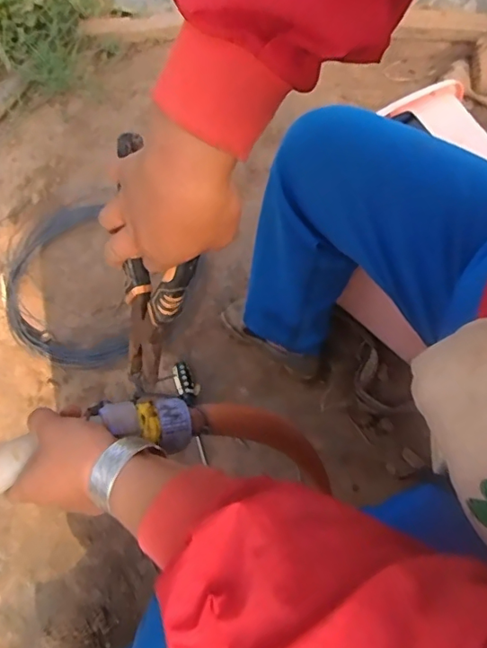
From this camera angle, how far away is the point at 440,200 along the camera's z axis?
0.511m

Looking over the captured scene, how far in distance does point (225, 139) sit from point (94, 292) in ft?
3.066

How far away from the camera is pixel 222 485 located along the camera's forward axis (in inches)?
12.21

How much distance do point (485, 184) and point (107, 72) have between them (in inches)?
58.15

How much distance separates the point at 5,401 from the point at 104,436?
70.9cm

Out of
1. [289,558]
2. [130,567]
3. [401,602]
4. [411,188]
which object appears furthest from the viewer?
[130,567]

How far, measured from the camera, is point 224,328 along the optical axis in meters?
0.990

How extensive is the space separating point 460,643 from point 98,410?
12.30 inches

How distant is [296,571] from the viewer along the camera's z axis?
0.821 feet

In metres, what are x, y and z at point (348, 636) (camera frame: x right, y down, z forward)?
(0.045, 0.135, 0.219)

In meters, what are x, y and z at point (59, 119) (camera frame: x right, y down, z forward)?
(-0.534, -0.594, 1.475)

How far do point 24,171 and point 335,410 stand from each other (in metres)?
1.028

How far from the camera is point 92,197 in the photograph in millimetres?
1259

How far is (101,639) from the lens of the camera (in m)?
0.739

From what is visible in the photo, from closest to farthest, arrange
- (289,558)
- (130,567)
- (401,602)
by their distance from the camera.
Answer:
(401,602), (289,558), (130,567)

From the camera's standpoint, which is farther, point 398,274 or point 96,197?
point 96,197

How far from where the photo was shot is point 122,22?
5.544ft

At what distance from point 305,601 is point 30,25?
1753mm

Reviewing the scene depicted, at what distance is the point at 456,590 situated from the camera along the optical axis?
205mm

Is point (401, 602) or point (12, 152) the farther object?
point (12, 152)

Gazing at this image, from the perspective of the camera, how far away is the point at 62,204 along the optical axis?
125.6cm

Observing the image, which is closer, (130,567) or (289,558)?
(289,558)

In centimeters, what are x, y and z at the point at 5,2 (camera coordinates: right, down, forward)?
(-71.7, -97.1, 153.1)
